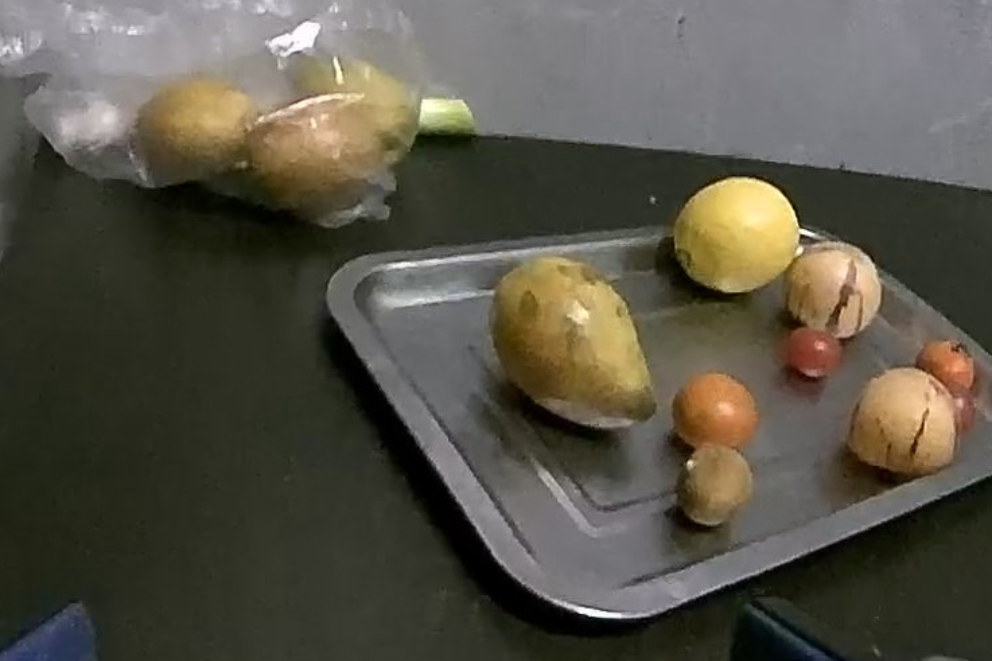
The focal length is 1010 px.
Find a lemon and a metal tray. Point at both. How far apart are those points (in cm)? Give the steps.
Lemon: pixel (738, 230), depth ≈ 44.4 cm
Metal tray: pixel (574, 510), depth ≈ 33.8 cm
Gap across the image ≈ 14.3 cm
Depth gap = 44.4 - 33.8 = 10.6 cm
Total distance = sqrt(gap across the image^2 + depth gap^2) = sqrt(14.3^2 + 10.6^2) = 17.8 cm
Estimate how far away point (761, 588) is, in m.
0.316
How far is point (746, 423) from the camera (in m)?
0.359
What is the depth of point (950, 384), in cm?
41.5
